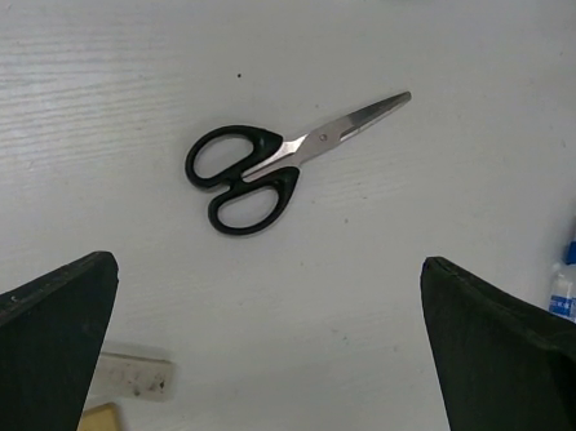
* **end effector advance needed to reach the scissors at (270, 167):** 13 centimeters
